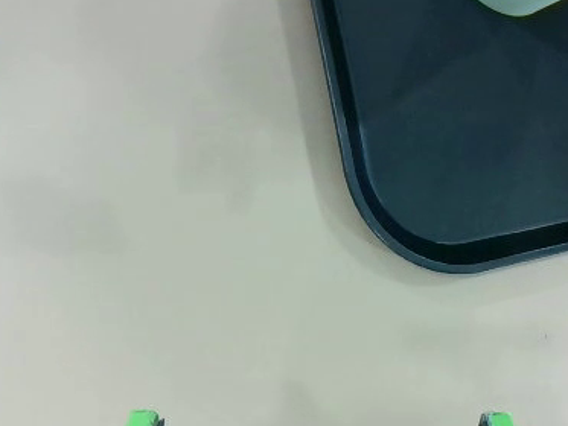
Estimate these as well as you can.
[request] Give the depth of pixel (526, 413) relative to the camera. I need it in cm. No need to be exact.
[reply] Pixel (526, 413) appears at a camera distance of 28 cm.
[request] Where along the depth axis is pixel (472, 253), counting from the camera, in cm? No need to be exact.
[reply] The distance between the lens and pixel (472, 253) is 27 cm.
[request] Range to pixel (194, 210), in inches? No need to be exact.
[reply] Pixel (194, 210) has a depth from the camera of 10 in.
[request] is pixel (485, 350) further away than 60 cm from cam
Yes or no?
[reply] No.
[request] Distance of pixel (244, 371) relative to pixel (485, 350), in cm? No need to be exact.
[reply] Pixel (485, 350) and pixel (244, 371) sit about 13 cm from each other.
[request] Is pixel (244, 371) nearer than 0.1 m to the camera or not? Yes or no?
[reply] No.
